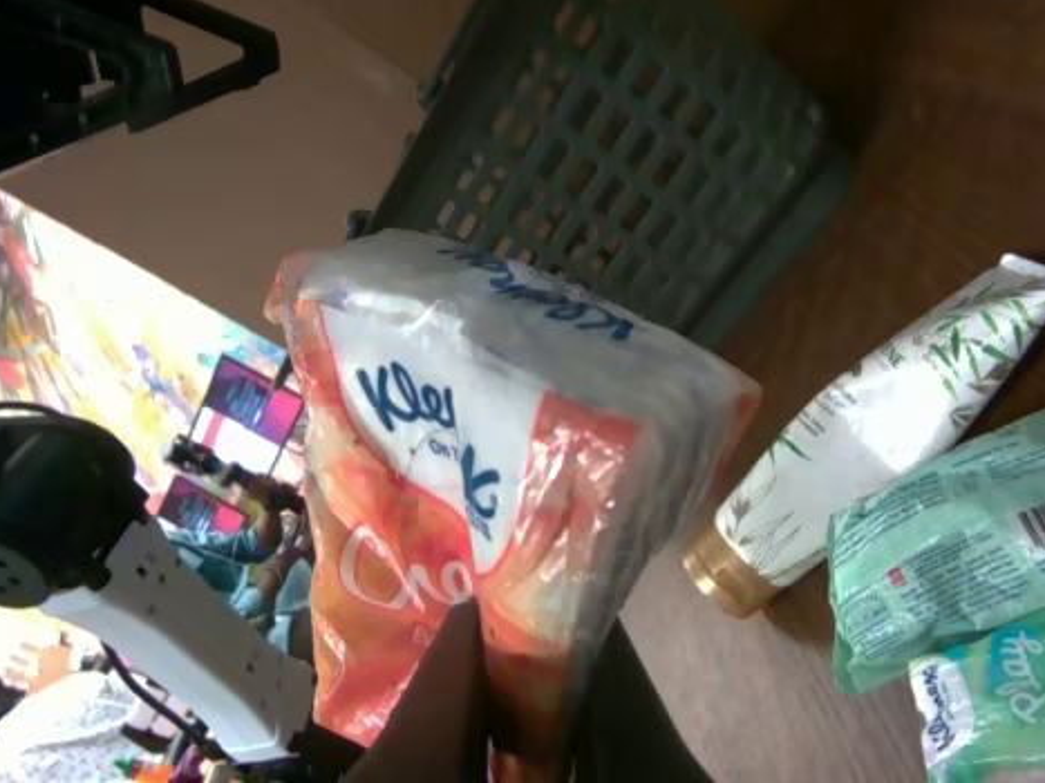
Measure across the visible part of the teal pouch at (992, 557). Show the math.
Actual span ≈ 6.1 cm
Opposite edges: (953, 451), (1016, 619)
Span in pixels = sqrt((1016 - 953)^2 + (619 - 451)^2) = 179 px
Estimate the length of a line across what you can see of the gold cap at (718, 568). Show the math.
Actual span ≈ 4.4 cm
Opposite edges: (694, 543), (758, 609)
Span in pixels = sqrt((758 - 694)^2 + (609 - 543)^2) = 92 px
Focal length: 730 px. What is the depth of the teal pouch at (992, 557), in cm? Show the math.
Distance from the camera = focal length * actual span / span in pixels = 730 * 6.1 / 179 = 24.9 cm
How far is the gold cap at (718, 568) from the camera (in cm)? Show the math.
Distance from the camera = focal length * actual span / span in pixels = 730 * 4.4 / 92 = 34.9 cm
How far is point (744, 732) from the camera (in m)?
0.352
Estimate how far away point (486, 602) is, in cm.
8.2
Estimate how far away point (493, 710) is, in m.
0.082
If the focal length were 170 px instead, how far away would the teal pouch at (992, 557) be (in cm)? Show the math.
Distance from the camera = focal length * actual span / span in pixels = 170 * 6.1 / 179 = 5.8 cm
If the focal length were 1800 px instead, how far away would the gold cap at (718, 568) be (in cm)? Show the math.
Distance from the camera = focal length * actual span / span in pixels = 1800 * 4.4 / 92 = 86.1 cm
